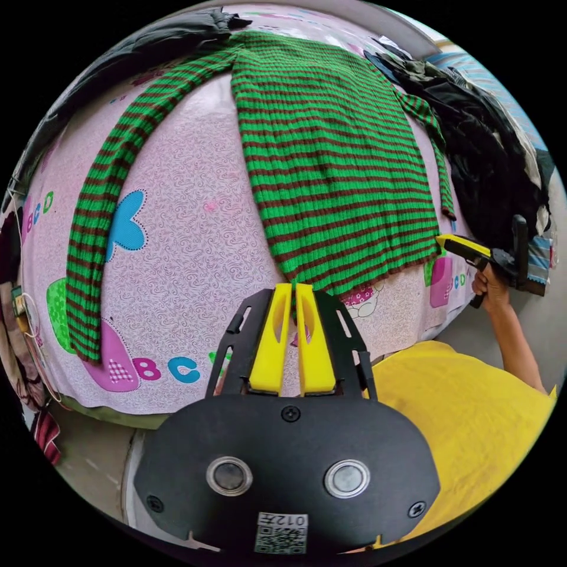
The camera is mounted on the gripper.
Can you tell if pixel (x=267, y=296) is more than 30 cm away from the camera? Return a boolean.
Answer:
false
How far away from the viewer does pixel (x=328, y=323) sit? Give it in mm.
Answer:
It's 90 mm away.
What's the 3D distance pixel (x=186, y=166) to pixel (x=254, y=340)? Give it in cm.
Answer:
Roughly 18.6 cm in a straight line.
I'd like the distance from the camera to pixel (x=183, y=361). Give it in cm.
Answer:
It's 16.5 cm away.
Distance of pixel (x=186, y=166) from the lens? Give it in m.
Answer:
0.128 m, roughly.
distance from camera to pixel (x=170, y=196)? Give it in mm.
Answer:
Looks like 131 mm.
